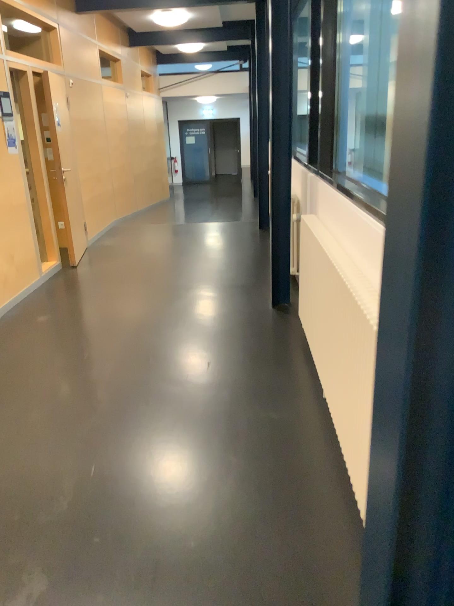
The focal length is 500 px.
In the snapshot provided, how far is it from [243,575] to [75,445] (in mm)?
1098

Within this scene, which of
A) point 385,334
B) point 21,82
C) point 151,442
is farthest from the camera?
point 21,82

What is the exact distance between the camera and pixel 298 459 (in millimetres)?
2281

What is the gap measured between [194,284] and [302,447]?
8.70ft

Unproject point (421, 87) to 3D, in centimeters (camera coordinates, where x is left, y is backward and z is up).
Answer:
(-24, -61, 26)

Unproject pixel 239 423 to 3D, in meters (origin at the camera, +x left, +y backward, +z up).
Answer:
(-0.07, -2.57, -0.65)

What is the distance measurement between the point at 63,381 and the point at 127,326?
0.88 metres

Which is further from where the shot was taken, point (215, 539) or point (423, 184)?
point (215, 539)

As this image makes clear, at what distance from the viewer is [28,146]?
185 inches

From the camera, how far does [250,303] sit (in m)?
4.26

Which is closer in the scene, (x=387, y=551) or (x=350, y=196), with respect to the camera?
(x=387, y=551)

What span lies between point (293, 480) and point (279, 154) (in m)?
2.40

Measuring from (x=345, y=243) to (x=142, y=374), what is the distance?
4.94ft

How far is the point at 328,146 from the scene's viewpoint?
12.3 ft

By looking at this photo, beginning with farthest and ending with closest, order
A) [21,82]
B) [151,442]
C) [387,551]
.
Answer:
1. [21,82]
2. [151,442]
3. [387,551]

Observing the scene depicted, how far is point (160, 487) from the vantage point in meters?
2.13

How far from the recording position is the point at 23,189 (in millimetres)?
4586

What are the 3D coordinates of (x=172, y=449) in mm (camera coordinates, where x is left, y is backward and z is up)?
(254, -2385, -731)

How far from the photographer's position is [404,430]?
0.80 m

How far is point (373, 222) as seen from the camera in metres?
2.08

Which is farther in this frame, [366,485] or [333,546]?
[333,546]

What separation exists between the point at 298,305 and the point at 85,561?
216cm

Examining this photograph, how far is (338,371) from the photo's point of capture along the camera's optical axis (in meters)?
2.21
